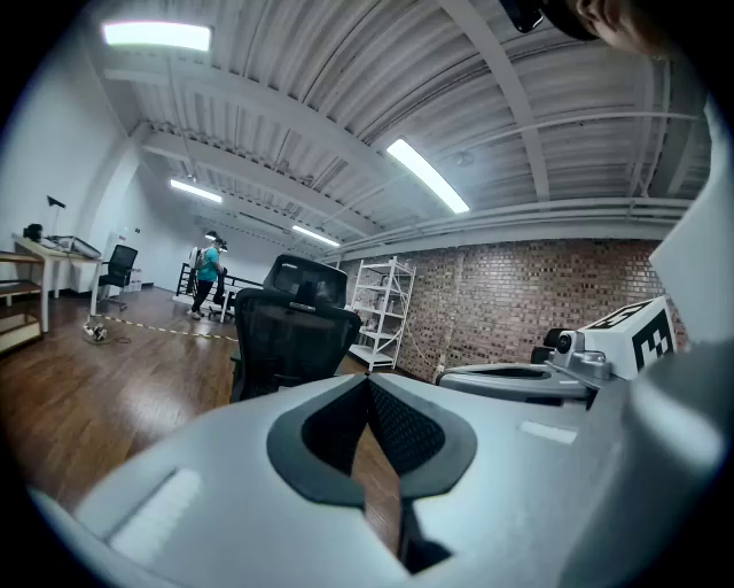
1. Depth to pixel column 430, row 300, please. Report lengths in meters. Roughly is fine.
2.98 meters
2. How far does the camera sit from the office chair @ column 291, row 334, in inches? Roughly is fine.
26 inches
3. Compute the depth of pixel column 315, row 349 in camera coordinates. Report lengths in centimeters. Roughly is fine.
72 centimeters
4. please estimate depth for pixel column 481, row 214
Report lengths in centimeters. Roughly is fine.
206 centimeters
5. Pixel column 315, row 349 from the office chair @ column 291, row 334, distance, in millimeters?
127 millimeters
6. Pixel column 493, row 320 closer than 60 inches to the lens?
Nope
